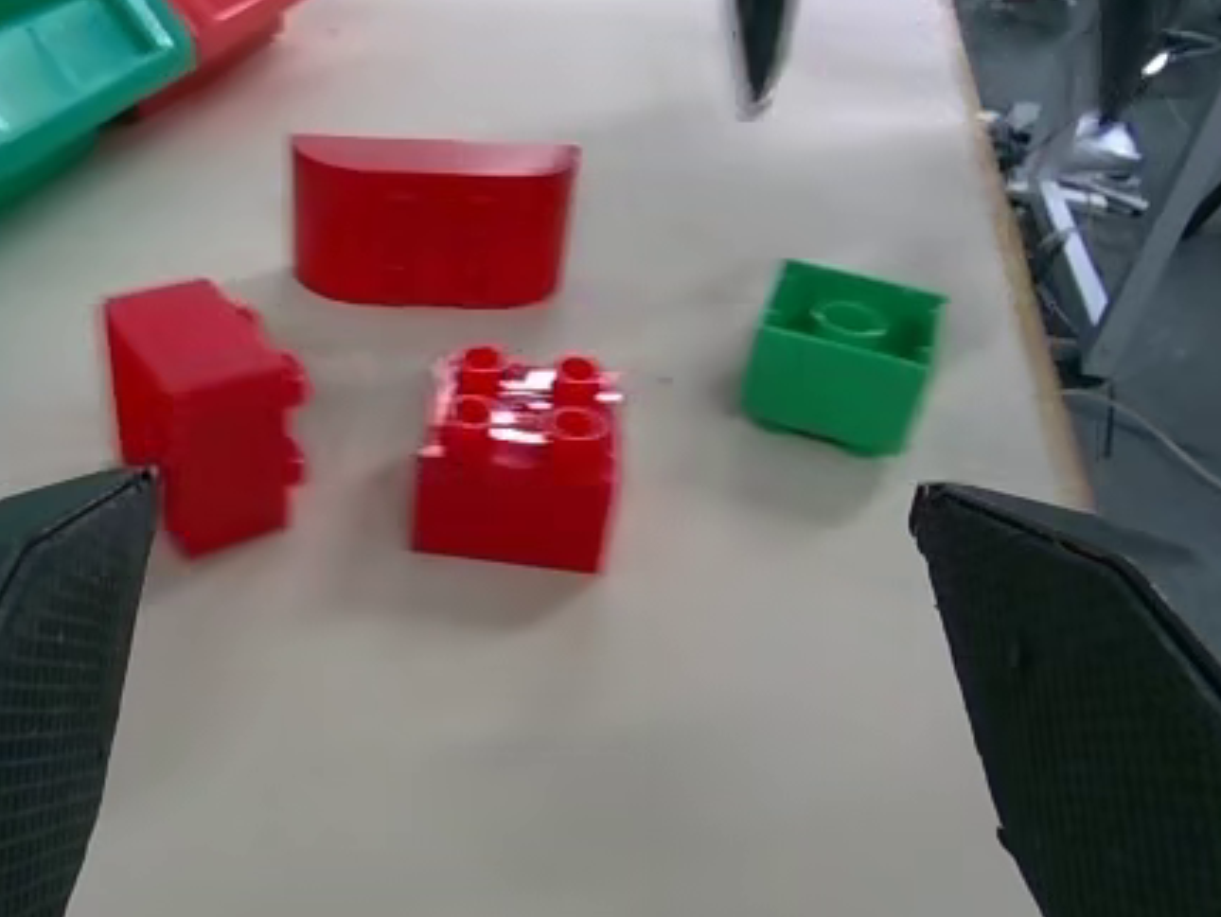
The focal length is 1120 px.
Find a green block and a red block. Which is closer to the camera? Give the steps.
Green block: at (844, 347), depth ≈ 20.1 cm
Red block: at (515, 484), depth ≈ 17.2 cm
Compare the depths: 17.2 < 20.1
Answer: red block
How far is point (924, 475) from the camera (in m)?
0.21
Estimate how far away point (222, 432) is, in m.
0.17
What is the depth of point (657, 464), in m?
0.20
